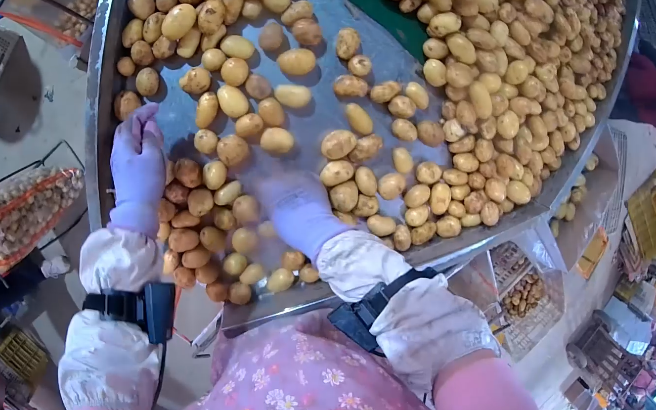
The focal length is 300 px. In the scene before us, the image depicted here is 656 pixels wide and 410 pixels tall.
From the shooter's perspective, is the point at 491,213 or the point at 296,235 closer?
the point at 296,235

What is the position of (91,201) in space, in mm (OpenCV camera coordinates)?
(-347, -16, 350)

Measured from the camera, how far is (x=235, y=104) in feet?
1.322

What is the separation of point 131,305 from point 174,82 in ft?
1.088

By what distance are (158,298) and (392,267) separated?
0.863ft

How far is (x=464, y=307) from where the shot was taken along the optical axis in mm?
304

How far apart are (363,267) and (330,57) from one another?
0.315 metres

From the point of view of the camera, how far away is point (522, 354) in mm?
1059

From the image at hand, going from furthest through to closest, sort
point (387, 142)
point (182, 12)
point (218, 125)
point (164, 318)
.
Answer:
point (387, 142), point (218, 125), point (182, 12), point (164, 318)

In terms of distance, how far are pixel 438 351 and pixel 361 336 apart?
9.9cm

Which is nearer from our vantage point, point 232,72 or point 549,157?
point 232,72

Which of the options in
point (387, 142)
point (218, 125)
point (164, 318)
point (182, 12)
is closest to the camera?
point (164, 318)

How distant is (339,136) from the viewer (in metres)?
0.441

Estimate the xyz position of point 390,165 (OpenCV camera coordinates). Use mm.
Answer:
(106, -67, 505)

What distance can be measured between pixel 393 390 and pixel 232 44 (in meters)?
0.472

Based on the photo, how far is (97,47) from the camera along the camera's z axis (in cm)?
29.1

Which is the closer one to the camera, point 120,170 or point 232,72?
point 120,170

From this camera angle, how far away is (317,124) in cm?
46.2

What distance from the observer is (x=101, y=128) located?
13.10 inches

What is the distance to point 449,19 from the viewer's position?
37.8 centimetres

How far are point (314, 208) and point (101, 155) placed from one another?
31.8cm

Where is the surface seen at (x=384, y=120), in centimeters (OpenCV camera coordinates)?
(9.5, -13.9, 48.5)

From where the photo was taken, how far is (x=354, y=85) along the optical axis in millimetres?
424
